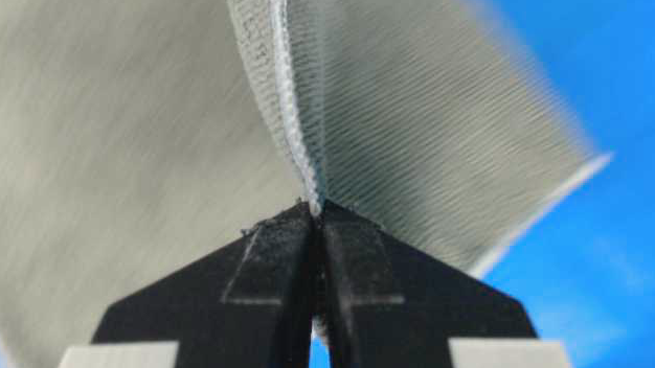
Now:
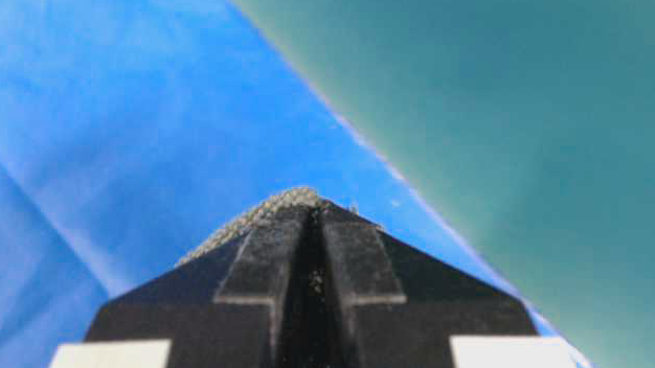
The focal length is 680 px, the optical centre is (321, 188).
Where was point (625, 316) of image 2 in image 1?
out of view
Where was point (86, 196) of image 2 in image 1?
out of view
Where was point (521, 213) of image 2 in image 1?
out of view
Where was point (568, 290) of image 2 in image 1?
out of view
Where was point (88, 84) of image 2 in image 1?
out of view
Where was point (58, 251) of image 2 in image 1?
out of view
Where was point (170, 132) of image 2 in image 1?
out of view
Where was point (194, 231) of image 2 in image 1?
out of view
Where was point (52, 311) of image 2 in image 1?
out of view
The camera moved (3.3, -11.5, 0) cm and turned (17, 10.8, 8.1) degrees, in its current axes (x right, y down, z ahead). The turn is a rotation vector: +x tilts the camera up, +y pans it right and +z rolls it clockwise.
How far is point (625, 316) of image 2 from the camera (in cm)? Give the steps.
In image 1: out of view, so can't triangulate
Depth by eye ≈ 32.2 cm
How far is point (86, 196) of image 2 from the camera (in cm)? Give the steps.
In image 1: out of view, so can't triangulate
Depth by eye ≈ 35.5 cm
